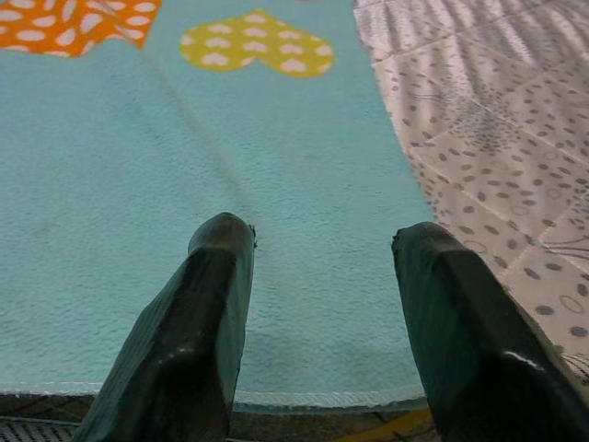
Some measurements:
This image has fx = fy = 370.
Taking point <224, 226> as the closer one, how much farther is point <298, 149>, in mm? 144 mm
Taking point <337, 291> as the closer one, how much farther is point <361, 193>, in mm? 44 mm
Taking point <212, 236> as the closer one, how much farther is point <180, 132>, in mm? 143 mm
